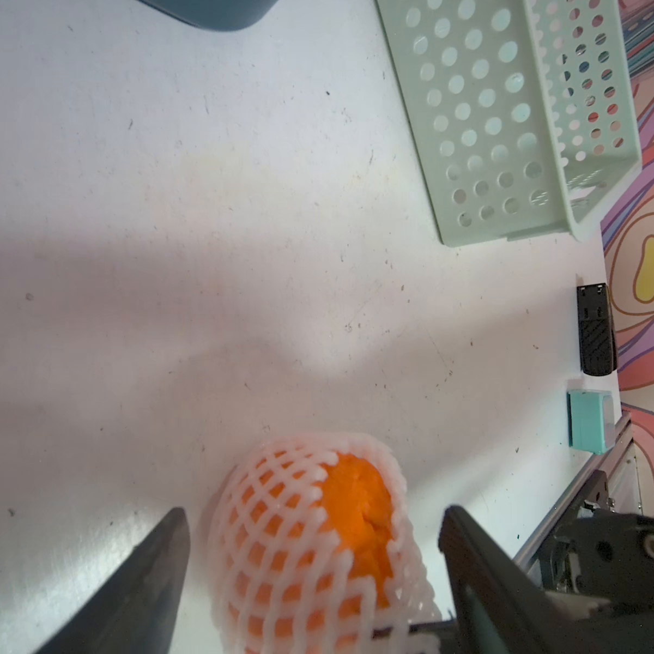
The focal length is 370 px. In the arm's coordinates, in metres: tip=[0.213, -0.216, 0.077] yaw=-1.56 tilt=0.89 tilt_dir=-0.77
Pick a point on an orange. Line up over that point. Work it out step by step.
Orange: pixel (356, 509)
Spot straight below the gripper: (229, 485)
Error right in the picture: about 0.021 m
Error up in the picture: about -0.002 m
Picture right, in the arm's axes = (cos(yaw), sin(yaw)) = (cos(-1.56), sin(-1.56)) = (0.011, -1.000)
Picture up, in the arm's axes = (-sin(yaw), cos(yaw)) = (1.000, 0.011)
Move = error right * picture right + error up * picture up = 0.021 * (0.011, -1.000) + (-0.002) * (1.000, 0.011) = (-0.002, -0.021) m
Target = tip + move = (0.213, -0.216) + (-0.002, -0.021) = (0.211, -0.237) m
Distance to move = sqrt((-0.002)^2 + (-0.021)^2) = 0.021 m
Lined up before moving (within 0.02 m)? 0.021 >= 0.02, so no
